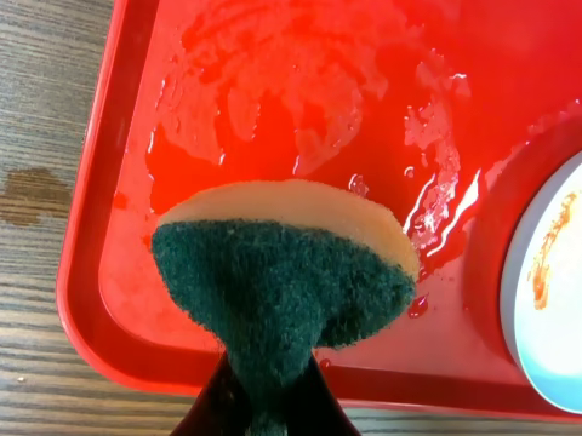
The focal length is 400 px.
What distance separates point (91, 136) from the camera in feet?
0.480

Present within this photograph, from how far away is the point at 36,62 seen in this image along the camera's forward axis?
14.7cm

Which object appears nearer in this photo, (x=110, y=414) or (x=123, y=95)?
(x=123, y=95)

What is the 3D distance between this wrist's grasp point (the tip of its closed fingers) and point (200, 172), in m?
0.102

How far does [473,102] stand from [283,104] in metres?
0.106

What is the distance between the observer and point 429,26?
0.195m

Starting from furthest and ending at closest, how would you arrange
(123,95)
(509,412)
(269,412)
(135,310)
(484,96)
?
(509,412) > (484,96) > (135,310) > (123,95) > (269,412)

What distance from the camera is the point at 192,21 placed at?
0.161 metres

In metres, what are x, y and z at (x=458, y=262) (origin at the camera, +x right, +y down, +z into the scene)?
(0.097, 0.026, 0.231)

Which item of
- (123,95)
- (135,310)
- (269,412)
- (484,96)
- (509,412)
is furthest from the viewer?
(509,412)

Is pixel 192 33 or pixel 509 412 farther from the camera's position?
pixel 509 412

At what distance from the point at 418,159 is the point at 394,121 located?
0.025 meters

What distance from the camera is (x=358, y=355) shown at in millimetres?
223

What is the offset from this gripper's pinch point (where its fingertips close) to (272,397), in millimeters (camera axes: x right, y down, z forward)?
(2, -4, -29)

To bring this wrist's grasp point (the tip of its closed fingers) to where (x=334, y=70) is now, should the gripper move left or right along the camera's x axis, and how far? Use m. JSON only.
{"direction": "right", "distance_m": 0.026}

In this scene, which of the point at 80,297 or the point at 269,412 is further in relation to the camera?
the point at 80,297

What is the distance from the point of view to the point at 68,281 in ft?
0.502

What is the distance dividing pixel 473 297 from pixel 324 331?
0.628 feet

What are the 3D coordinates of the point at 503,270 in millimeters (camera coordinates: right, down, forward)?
(127, 32, 241)

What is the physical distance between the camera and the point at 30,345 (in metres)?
0.167

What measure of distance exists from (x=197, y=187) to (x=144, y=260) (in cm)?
4.1

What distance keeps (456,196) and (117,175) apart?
0.175 meters

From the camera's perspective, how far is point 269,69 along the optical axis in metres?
0.175

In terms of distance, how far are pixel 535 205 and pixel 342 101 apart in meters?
0.135

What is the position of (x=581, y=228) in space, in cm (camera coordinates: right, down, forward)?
(18.3, 0.6, 25.5)

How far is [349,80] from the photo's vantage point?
7.40 inches

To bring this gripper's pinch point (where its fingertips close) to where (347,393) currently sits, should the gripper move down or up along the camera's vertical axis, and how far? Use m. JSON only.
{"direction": "down", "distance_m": 0.061}
